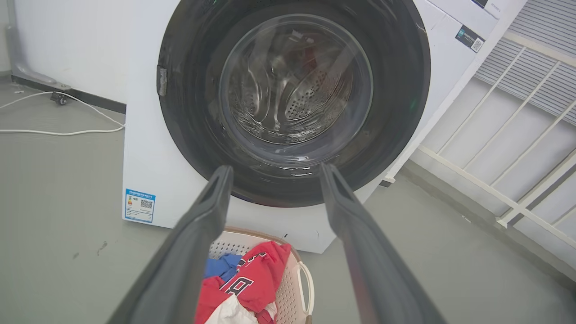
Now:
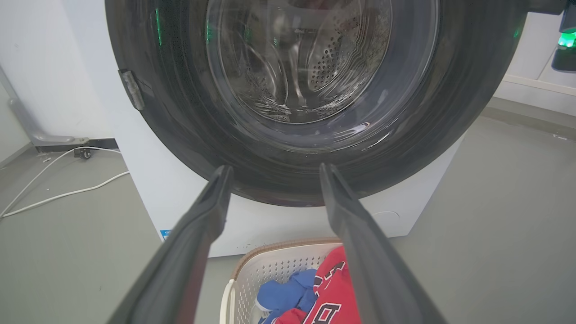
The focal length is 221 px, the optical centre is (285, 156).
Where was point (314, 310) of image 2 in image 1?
[232, 280]
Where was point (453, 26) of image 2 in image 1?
[377, 115]
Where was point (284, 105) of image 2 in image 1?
[260, 123]
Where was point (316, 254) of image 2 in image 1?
[247, 243]
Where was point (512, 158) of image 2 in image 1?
[424, 223]
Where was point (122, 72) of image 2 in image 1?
[160, 67]
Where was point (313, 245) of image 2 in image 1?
[247, 235]
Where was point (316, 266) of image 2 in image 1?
[243, 253]
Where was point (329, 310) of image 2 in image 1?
[243, 283]
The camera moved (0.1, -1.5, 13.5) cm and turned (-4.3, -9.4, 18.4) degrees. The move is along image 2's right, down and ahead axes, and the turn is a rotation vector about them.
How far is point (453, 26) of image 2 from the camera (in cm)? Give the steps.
In image 1: (377, 115)
Lens distortion: too large to triangulate
Estimated depth ≈ 26.8 cm
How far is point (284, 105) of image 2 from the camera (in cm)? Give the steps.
In image 1: (260, 123)
Lens distortion: small
With the camera's turn undone = (260, 123) rotated by (4.3, 9.4, -18.4) degrees = (284, 110)
Disparity in y = 110 - 105 = 5 px, too small to triangulate
Estimated depth ≈ 37.7 cm
